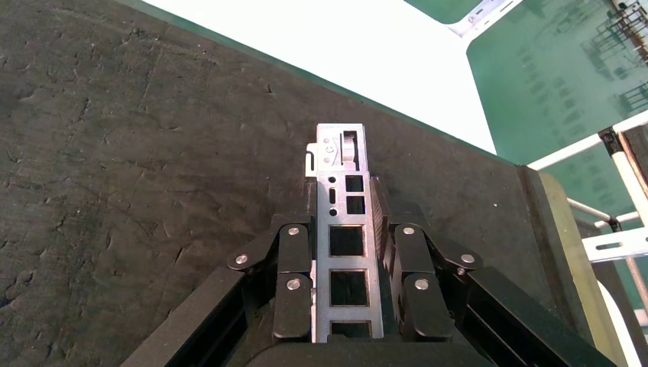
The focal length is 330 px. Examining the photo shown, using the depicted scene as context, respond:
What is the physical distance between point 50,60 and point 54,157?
47mm

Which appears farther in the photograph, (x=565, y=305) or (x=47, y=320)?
(x=565, y=305)

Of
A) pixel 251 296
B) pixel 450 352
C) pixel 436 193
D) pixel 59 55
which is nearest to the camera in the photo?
pixel 450 352

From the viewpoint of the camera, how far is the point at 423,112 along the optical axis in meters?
0.495

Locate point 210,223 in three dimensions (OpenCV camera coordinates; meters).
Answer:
(-0.050, 0.016, 0.145)

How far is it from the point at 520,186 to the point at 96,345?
32.0 centimetres

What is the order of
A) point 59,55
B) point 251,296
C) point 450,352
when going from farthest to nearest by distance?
1. point 59,55
2. point 251,296
3. point 450,352

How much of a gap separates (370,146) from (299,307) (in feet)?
0.489

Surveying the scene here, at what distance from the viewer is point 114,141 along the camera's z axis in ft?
0.456

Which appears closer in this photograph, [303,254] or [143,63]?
[303,254]

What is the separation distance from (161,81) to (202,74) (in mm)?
22

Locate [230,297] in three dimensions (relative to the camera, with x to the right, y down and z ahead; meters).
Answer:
(-0.027, 0.031, 0.094)

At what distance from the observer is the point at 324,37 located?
1.438ft

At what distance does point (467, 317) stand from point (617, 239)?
1.335 ft

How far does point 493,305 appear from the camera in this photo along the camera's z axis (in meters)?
0.092

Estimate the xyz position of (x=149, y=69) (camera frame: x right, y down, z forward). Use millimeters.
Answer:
(-85, -58, 161)

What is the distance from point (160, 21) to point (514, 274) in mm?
282

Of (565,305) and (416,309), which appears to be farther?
(565,305)

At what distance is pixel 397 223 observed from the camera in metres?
0.125

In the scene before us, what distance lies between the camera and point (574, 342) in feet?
0.255

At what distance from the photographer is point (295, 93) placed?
205 mm

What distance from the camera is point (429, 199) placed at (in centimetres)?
22.9

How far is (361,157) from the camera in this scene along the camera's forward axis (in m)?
0.172
